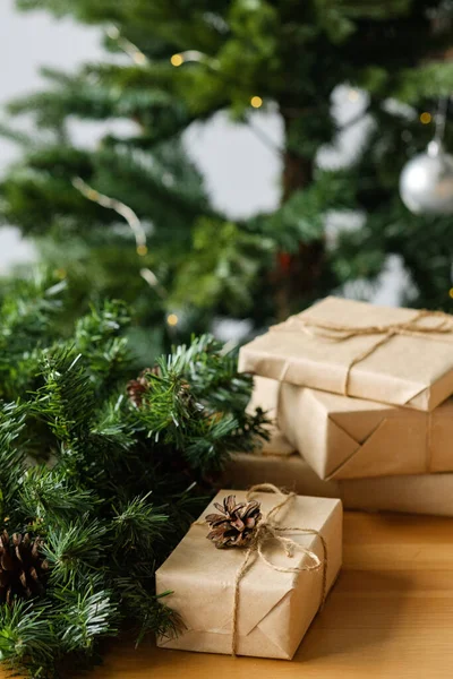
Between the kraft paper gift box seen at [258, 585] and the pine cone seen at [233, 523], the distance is 72 millimetres.
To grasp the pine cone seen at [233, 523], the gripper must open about 42 millimetres.
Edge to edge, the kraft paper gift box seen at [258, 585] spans 137 millimetres.
